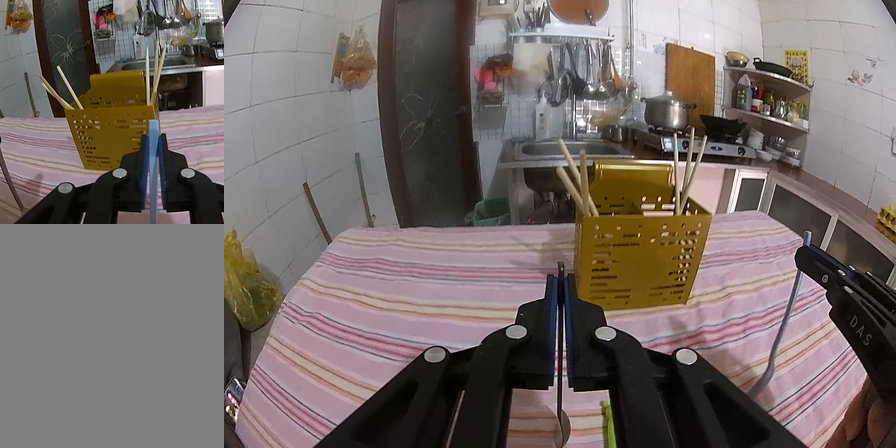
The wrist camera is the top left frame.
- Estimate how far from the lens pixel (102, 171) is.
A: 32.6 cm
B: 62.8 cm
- A
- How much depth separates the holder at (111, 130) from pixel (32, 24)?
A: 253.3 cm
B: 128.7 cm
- B
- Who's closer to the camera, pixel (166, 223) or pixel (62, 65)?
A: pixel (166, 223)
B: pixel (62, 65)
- A
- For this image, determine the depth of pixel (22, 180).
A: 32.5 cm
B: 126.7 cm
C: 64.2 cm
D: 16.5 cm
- A
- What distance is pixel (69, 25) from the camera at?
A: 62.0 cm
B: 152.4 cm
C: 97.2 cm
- B
